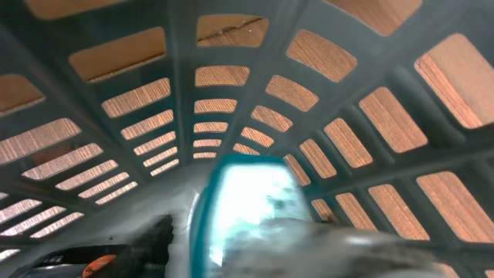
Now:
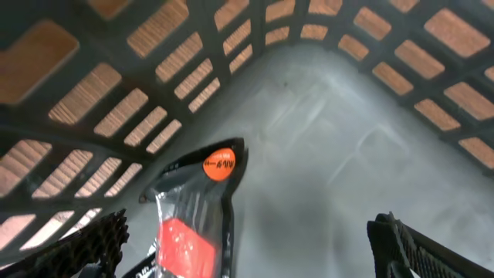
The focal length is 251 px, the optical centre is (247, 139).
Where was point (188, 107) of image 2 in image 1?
[95, 202]
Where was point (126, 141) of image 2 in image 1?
[4, 233]
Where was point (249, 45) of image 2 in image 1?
[175, 160]
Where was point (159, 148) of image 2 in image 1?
[50, 233]
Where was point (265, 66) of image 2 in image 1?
[190, 174]
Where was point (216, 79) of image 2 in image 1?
[133, 182]
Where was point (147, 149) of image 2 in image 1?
[34, 235]
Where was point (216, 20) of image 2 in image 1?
[137, 149]
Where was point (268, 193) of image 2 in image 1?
out of view
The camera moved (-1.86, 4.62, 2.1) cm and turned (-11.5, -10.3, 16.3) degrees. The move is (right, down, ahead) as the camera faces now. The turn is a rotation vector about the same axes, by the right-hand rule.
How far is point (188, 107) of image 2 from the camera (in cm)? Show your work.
Match in image 1: (95, 202)
Lens distortion: small
Without the rotation = (95, 202) rotated by (11.5, 10.3, -16.3) degrees = (169, 177)
Disparity in y = 177 - 107 = 70 px
Pixels from centre = 177 - 139 = 38 px
Depth = (focal length · move down - pixels from centre · move ahead) / disparity = (251 · 4.62 - 38 · 2.1) / 70 = (1159.62 - 79.8) / 70 = 1079.82 / 70 = 15.4 cm
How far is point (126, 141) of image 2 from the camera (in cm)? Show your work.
Match in image 1: (4, 233)
Lens distortion: small
Without the rotation = (4, 233) rotated by (11.5, 10.3, -16.3) degrees = (112, 217)
Disparity in y = 217 - 141 = 76 px
Pixels from centre = 217 - 139 = 78 px
Depth = (focal length · move down - pixels from centre · move ahead) / disparity = (251 · 4.62 - 78 · 2.1) / 76 = (1159.62 - 163.8) / 76 = 995.82 / 76 = 13.1 cm
